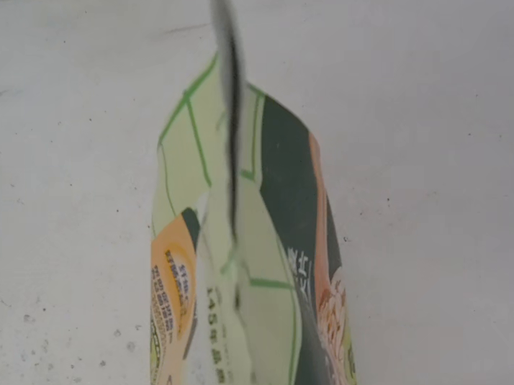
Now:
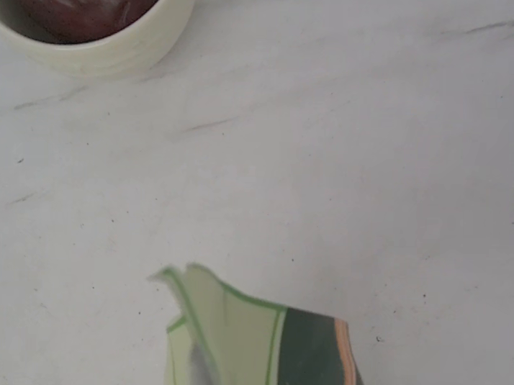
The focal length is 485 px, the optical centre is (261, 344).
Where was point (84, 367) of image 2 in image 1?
[62, 262]
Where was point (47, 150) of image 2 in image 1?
[22, 47]
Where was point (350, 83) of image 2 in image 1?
out of view
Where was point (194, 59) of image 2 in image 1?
out of view
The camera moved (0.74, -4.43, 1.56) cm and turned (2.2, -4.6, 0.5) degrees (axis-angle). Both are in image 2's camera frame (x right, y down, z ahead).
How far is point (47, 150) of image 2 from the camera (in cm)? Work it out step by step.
In image 1: (22, 47)
Lens distortion: small, but non-square pixels can throw off triangulation
Depth ≈ 28.3 cm
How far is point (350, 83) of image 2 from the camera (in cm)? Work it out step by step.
In image 1: out of view, so can't triangulate
Depth ≈ 27.5 cm
